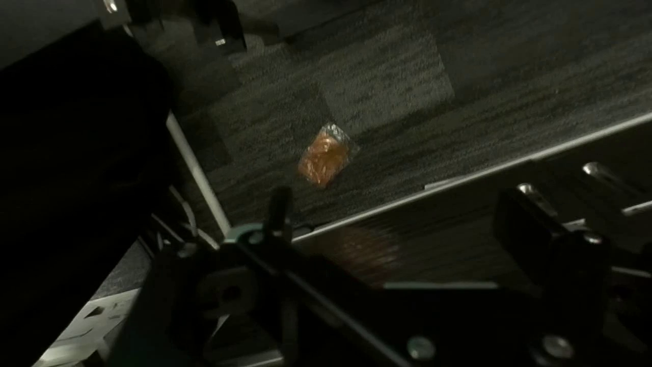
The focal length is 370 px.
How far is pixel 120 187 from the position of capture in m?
0.85

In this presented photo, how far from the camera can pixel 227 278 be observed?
10.5cm

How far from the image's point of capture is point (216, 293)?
10.4 centimetres
